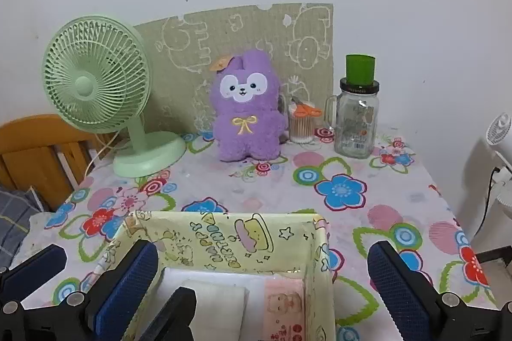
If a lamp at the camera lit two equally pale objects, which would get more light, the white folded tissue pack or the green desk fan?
The white folded tissue pack.

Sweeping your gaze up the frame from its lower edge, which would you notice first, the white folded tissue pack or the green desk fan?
The white folded tissue pack.

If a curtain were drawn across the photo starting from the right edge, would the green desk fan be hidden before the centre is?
No.

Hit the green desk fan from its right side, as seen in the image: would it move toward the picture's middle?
No.

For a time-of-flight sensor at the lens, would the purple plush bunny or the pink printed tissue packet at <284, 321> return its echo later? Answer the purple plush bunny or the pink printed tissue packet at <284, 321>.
The purple plush bunny.

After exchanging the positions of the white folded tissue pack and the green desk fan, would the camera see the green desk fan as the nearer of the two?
Yes.

